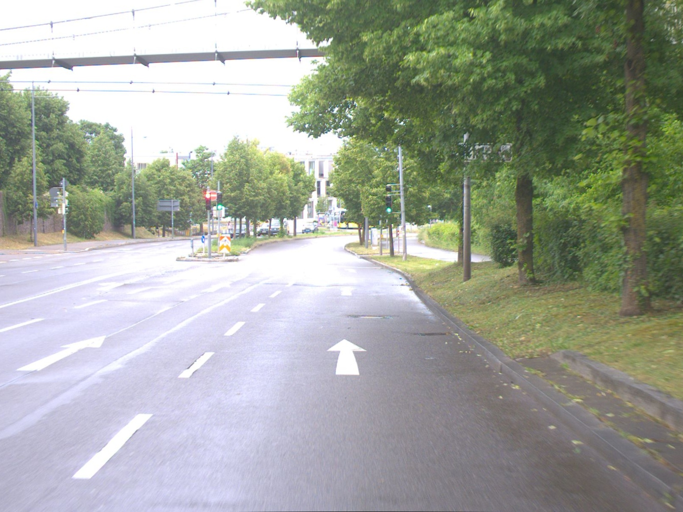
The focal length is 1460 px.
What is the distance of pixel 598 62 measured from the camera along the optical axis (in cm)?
2260

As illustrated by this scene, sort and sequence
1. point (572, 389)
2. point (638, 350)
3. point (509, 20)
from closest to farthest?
point (572, 389) < point (638, 350) < point (509, 20)

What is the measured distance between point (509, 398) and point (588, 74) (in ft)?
35.4

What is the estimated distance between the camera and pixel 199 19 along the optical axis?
4509 cm

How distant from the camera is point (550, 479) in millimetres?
9226

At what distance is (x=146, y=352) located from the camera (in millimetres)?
18206

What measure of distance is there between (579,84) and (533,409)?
11790mm

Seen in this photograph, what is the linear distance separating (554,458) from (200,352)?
29.7 feet

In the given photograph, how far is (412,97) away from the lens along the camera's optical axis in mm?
26703

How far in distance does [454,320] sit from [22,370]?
1037cm

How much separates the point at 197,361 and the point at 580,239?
1007 centimetres

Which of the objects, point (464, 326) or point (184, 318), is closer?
point (464, 326)

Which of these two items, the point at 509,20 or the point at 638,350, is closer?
the point at 638,350

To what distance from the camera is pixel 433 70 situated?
22620 millimetres

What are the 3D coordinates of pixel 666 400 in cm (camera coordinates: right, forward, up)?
(237, 1066, -105)

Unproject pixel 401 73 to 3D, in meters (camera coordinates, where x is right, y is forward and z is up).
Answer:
(1.10, 26.63, 3.30)

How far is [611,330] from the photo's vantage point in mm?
16515

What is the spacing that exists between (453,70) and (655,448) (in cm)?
1347

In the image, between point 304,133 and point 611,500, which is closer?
point 611,500

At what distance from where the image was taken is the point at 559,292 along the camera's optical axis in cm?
2476

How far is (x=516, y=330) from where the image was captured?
19565 millimetres

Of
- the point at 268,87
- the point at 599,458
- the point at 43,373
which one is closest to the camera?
the point at 599,458

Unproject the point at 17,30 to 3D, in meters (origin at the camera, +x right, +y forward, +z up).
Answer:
(-10.00, 45.17, 6.91)
